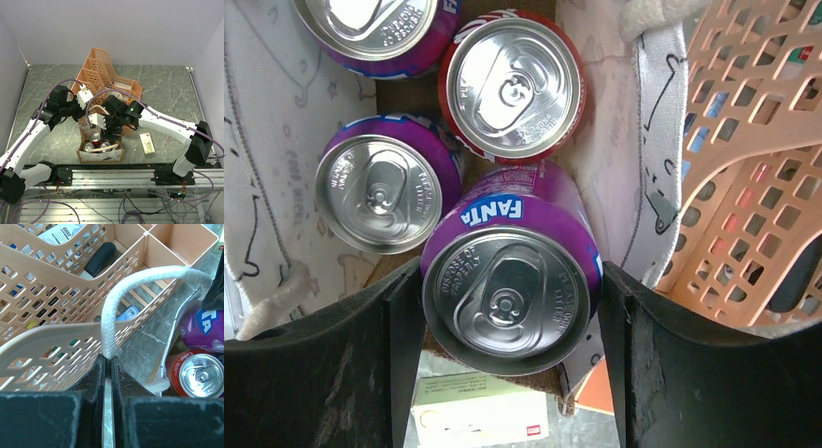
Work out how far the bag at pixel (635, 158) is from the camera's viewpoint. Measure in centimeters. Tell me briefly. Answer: Maybe 15.6 cm.
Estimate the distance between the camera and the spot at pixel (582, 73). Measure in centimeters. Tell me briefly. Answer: Looks like 15.5 cm.
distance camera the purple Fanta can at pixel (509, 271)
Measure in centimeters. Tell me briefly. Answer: Roughly 11.2 cm.
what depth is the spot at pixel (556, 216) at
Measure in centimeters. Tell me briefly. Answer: Looks like 11.7 cm.
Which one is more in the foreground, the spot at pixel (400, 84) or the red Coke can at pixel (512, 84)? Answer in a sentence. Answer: The red Coke can at pixel (512, 84) is nearer the lens.
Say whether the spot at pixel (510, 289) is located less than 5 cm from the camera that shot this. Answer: No
